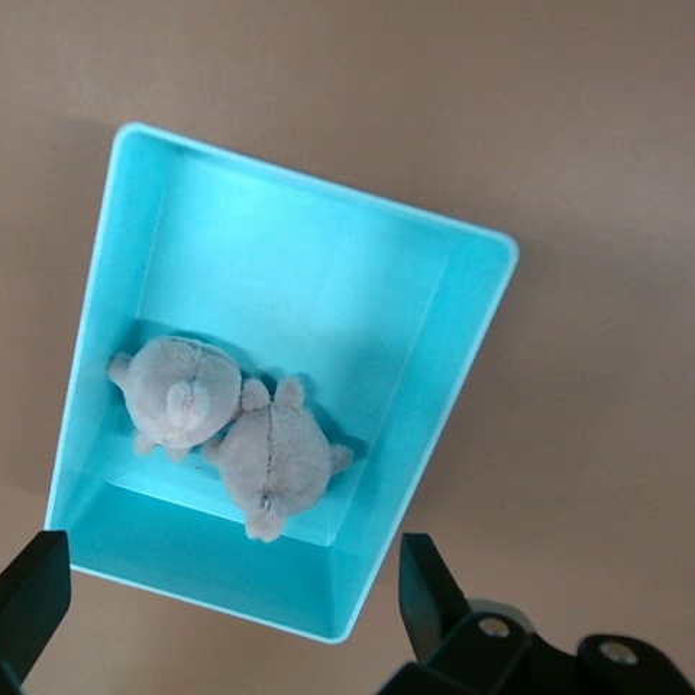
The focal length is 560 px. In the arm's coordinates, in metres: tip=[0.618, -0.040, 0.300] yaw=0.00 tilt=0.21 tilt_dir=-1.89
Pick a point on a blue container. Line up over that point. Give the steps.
Blue container: pixel (367, 296)
Where the gripper would land: (281, 323)
Error right in the picture: about 0.068 m
Error up in the picture: about 0.022 m
Picture right, in the arm's axes = (cos(yaw), sin(yaw)) = (cos(0.00), sin(0.00)) = (1.000, 0.000)
Picture up, in the arm's axes = (-sin(yaw), cos(yaw)) = (0.000, 1.000)
Move = error right * picture right + error up * picture up = 0.068 * (1.000, 0.000) + 0.022 * (0.000, 1.000) = (0.068, 0.022) m
Goal = tip + move = (0.618, -0.040) + (0.068, 0.022) = (0.686, -0.018) m
Length of the move = sqrt(0.068^2 + 0.022^2) = 0.071 m
Lined up before moving (within 0.02 m)? 0.071 >= 0.02, so no
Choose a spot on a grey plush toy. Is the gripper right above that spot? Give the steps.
Grey plush toy: pixel (275, 459)
Where the gripper would land: (281, 323)
Error right in the picture: about -0.003 m
Error up in the picture: about -0.092 m
Picture right, in the arm's axes = (cos(yaw), sin(yaw)) = (cos(0.00), sin(0.00)) = (1.000, 0.000)
Picture up, in the arm's axes = (-sin(yaw), cos(yaw)) = (0.000, 1.000)
Move = error right * picture right + error up * picture up = -0.003 * (1.000, 0.000) + (-0.092) * (0.000, 1.000) = (-0.003, -0.092) m
Goal = tip + move = (0.618, -0.040) + (-0.003, -0.092) = (0.615, -0.132) m
Length of the move = sqrt((-0.003)^2 + (-0.092)^2) = 0.092 m
Lined up (within 0.02 m)? 0.092 >= 0.02, so no
